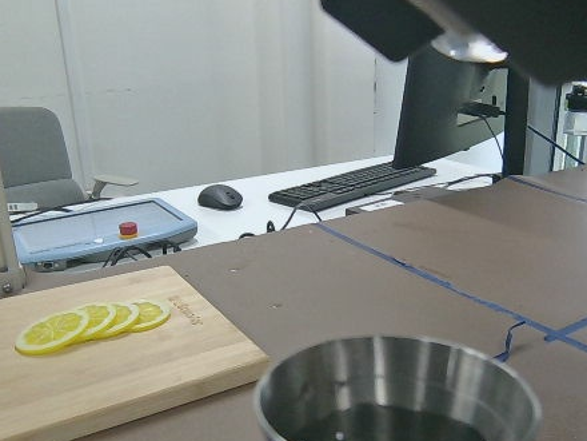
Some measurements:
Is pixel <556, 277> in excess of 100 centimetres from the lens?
No
